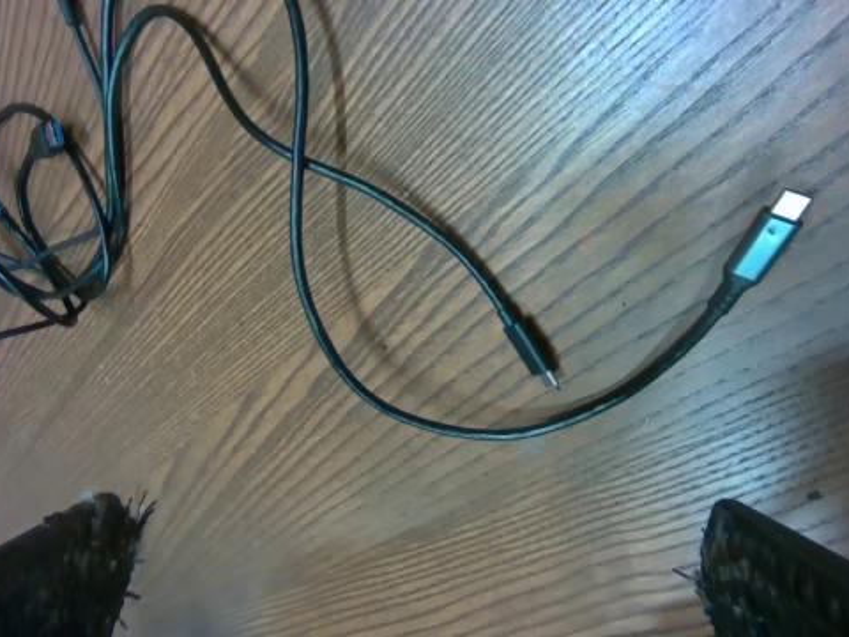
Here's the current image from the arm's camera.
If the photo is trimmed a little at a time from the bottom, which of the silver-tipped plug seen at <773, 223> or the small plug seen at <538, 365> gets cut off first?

the small plug

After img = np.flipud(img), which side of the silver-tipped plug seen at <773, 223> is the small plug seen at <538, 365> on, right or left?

left

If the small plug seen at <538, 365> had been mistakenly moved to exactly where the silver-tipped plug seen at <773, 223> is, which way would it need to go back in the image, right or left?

left

